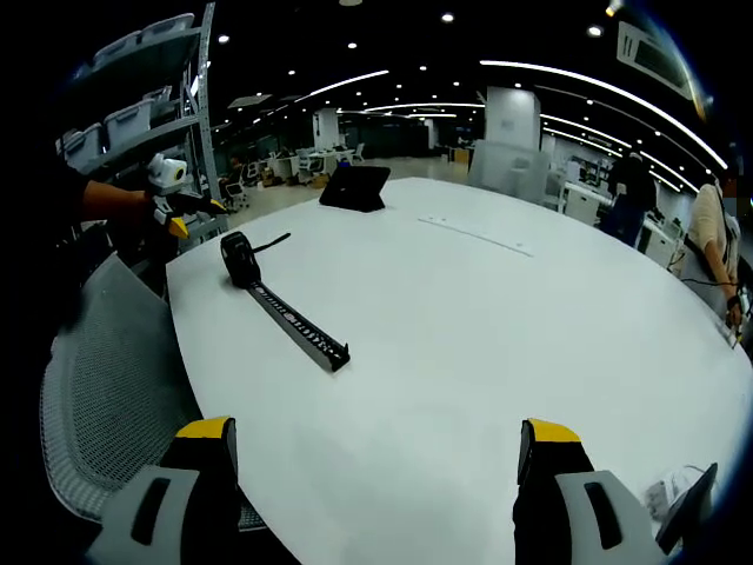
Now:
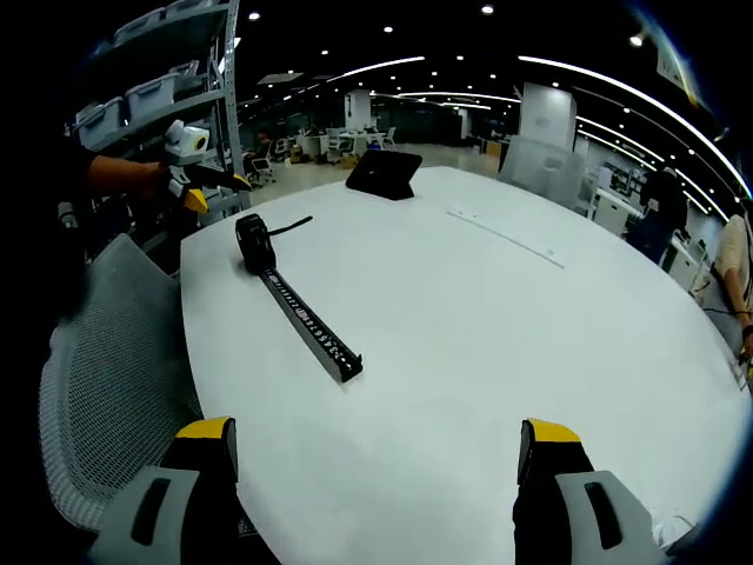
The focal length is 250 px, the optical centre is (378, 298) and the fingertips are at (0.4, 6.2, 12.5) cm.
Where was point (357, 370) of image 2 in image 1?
[346, 359]
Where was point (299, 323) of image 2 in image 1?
[287, 325]
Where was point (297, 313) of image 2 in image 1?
[285, 317]
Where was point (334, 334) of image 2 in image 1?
[321, 331]
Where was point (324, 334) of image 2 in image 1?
[311, 332]
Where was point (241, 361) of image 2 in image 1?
[235, 365]
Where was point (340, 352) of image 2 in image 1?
[328, 345]
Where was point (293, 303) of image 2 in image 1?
[280, 308]
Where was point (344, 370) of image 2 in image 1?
[333, 360]
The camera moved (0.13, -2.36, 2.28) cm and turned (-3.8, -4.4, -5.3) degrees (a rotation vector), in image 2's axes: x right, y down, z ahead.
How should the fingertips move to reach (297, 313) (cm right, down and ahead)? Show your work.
Match in image 1: (285, 317)
Lens distortion: small
Without the rotation = (285, 317) rotated by (3.8, 4.4, 5.3) degrees = (306, 293)
Parallax in y = 293 - 313 = -20 px
Pixels from centre = 293 - 298 = -5 px
Depth = (focal length * move down - pixels from centre * move ahead) / parallax = (250 * (-2.36) - (-5) * 2.28) / (-20) = (-590 - (-11.4)) / (-20) = -578.6 / (-20) = 28.9 cm
Right of the camera ~ -9.8 cm
Down from the camera ~ 1.9 cm
From the fingertips = (right, down, depth) - fingertips = (-9.8, 1.9, 28.9) - (0.4, 6.2, 12.5) = (-10.2, -4.3, 16.4) cm
Between the fingers? no
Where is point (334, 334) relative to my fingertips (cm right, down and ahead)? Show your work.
Match in image 1: (321, 331)
Lens distortion: small
Without the rotation = (321, 331) rotated by (3.8, 4.4, 5.3) degrees = (339, 310)
Parallax in y = 310 - 334 = -24 px
Pixels from centre = 310 - 298 = 12 px
Depth = (focal length * move down - pixels from centre * move ahead) / parallax = (250 * (-2.36) - 12 * 2.28) / (-24) = (-590 - 27.36) / (-24) = -617.36 / (-24) = 25.7 cm
Right of the camera = (x - centre x) * depth / focal length = (334 - 378) * 25.7 / 250 = -4.5 cm
Down from the camera = (y - centre y) * depth / focal length = (334 - 298) * 25.7 / 250 = 3.7 cm
From the fingertips = (right, down, depth) - fingertips = (-4.5, 3.7, 25.7) - (0.4, 6.2, 12.5) = (-4.9, -2.5, 13.2) cm
Between the fingers? no
